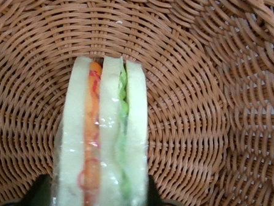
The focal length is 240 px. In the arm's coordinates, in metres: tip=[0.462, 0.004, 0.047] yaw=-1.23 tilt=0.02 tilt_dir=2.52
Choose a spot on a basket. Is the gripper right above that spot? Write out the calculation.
Basket: pixel (210, 112)
Where the gripper would land: (97, 184)
Gap right in the image ≈ 0.086 m
Gap up in the image ≈ 0.045 m
Image right, in the arm's axes = (cos(yaw), sin(yaw)) = (cos(-1.23), sin(-1.23)) = (0.334, -0.942)
Image up, in the arm's axes = (-sin(yaw), cos(yaw)) = (0.942, 0.334)
Move = gap right × image right + gap up × image up = 0.086 × (0.334, -0.942) + 0.045 × (0.942, 0.334) = (0.071, -0.066) m
Target = tip + move = (0.462, 0.004) + (0.071, -0.066) = (0.533, -0.062) m
Distance to move = √(0.071² + (-0.066)²) = 0.097 m
Lined up (within 0.02 m)? 0.097 ≥ 0.02, so no
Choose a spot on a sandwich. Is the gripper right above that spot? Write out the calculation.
Sandwich: pixel (101, 167)
Where the gripper would land: (97, 184)
Gap right in the image ≈ 0.006 m
Gap up in the image ≈ 0.029 m
Image right, in the arm's axes = (cos(yaw), sin(yaw)) = (cos(-1.23), sin(-1.23)) = (0.334, -0.942)
Image up, in the arm's axes = (-sin(yaw), cos(yaw)) = (0.942, 0.334)
Move = gap right × image right + gap up × image up = 0.006 × (0.334, -0.942) + 0.029 × (0.942, 0.334) = (0.029, 0.004) m
Target = tip + move = (0.462, 0.004) + (0.029, 0.004) = (0.491, 0.008) m
Distance to move = √(0.029² + 0.004²) = 0.029 m
Lined up (within 0.02 m)? 0.029 ≥ 0.02, so no
